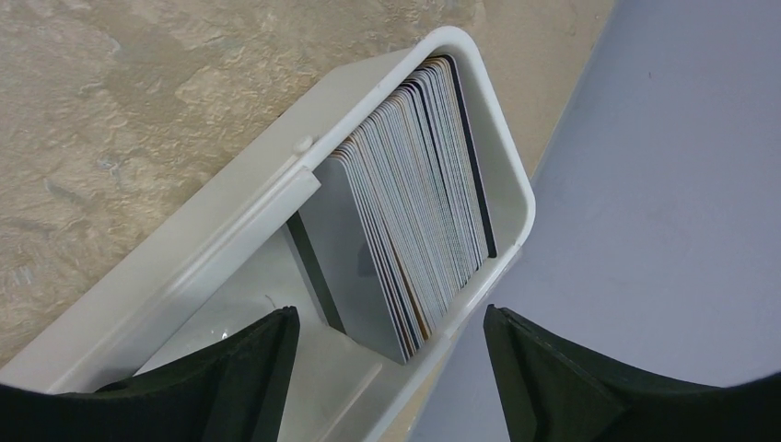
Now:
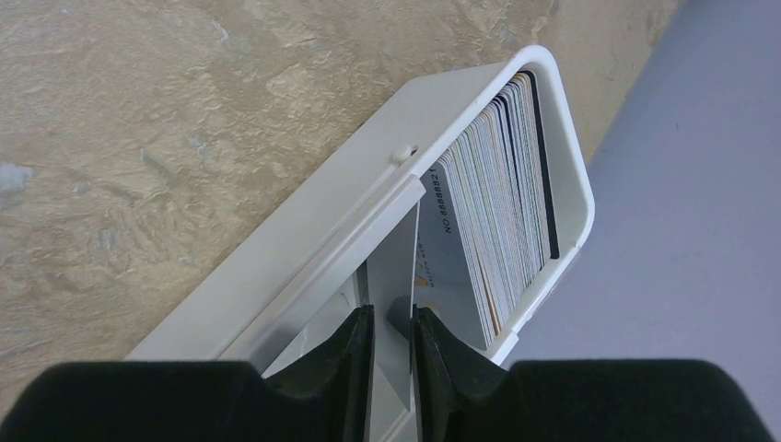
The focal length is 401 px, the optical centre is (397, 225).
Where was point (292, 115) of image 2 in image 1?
[211, 121]
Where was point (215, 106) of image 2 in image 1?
[120, 123]
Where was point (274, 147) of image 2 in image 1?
[197, 157]
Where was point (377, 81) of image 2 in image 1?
[302, 72]
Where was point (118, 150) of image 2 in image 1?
[18, 184]
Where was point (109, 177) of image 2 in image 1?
[13, 212]
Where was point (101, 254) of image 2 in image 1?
[23, 291]
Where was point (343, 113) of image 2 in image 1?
[270, 111]
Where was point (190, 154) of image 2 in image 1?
[102, 177]
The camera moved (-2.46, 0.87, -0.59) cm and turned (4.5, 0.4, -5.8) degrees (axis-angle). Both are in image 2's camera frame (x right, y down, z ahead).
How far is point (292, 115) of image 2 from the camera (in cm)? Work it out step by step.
Same point in image 1: (211, 121)
Lens distortion: small
Corrected for the turn = (211, 121) rotated by (-4.5, -0.4, 5.8) degrees = (221, 136)
Disparity in x = 221 - 292 = -71 px
Pixels from centre = 221 - 397 = -176 px
Depth = (focal length · move right - pixels from centre · move ahead) / disparity = (401 · (-2.46) - (-176) · (-0.59)) / (-71) = (-986.46 - 103.84) / (-71) = -1090.3 / (-71) = 15.4 cm
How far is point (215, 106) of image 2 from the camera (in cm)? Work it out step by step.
Same point in image 1: (120, 123)
Lens distortion: small
Corrected for the turn = (120, 123) rotated by (-4.5, -0.4, 5.8) degrees = (131, 128)
Disparity in x = 131 - 215 = -84 px
Pixels from centre = 131 - 397 = -266 px
Depth = (focal length · move right - pixels from centre · move ahead) / disparity = (401 · (-2.46) - (-266) · (-0.59)) / (-84) = (-986.46 - 156.94) / (-84) = -1143.4 / (-84) = 13.6 cm
